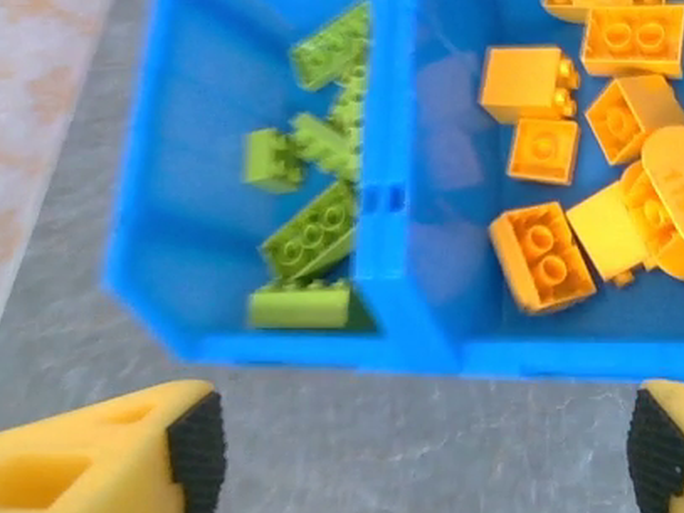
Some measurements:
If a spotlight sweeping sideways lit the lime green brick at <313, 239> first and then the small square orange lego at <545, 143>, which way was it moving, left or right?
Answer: right
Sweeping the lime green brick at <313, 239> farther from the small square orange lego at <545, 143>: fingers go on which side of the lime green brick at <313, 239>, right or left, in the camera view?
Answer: right
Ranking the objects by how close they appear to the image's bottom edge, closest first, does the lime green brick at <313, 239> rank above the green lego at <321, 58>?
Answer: yes
